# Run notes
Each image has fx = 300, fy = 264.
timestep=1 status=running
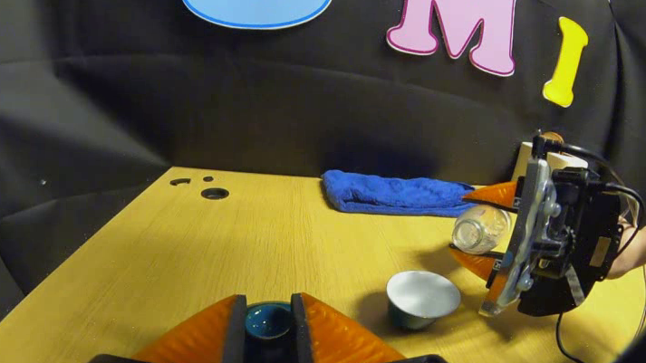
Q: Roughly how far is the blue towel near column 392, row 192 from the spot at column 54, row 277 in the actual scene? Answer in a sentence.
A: I'd say 25.0 inches.
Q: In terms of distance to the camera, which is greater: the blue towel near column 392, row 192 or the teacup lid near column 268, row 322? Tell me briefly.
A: The blue towel, by depth.
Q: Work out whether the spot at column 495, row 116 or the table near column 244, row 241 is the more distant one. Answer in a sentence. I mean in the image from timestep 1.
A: The spot at column 495, row 116 is deeper.
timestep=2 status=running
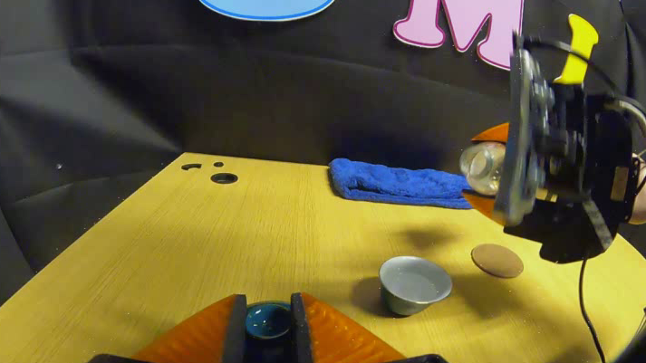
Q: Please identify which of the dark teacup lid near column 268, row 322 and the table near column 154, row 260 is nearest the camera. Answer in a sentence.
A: The closer one is the dark teacup lid.
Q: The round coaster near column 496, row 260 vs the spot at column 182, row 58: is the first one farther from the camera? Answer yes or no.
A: no
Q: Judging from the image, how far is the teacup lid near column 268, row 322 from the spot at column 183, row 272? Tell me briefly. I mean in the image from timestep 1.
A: Straight line: 9.2 inches.
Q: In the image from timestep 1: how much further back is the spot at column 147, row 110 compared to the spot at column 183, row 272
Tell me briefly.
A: Approximately 7.6 inches.
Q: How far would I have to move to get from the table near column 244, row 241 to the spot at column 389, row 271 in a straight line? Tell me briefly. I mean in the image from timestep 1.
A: About 8.3 inches apart.
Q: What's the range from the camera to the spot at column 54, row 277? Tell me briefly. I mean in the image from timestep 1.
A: Somewhere near 8.4 inches.
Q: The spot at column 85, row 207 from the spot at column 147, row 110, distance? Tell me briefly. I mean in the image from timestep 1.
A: roughly 11.6 inches
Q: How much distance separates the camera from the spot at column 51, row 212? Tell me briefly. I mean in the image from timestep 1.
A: 16.3 inches, roughly.
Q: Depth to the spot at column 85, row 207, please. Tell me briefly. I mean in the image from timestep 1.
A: About 18.9 inches.
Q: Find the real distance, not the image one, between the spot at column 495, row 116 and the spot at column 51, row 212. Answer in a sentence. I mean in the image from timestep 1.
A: My estimate is 42.4 inches.
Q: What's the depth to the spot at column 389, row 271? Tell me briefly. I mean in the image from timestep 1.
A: About 14.6 inches.
